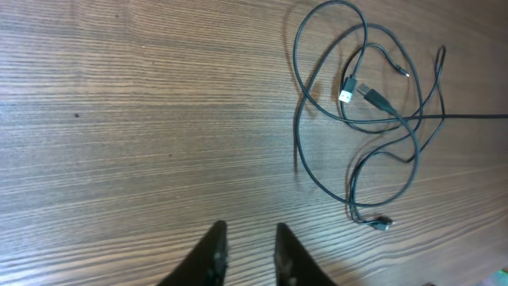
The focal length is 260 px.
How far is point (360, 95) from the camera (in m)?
0.347
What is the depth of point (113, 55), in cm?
21.3
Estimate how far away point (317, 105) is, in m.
0.313
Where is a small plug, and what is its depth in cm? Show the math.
Pixel: (350, 84)
Edges: (343, 101), (353, 77)
Size in pixels = √((353 - 343)² + (101 - 77)²) = 26 px
True size ≈ 3.4 cm
Depth = focal length · true size / size in pixels = 260 · 3.4 / 26 = 34.0 cm
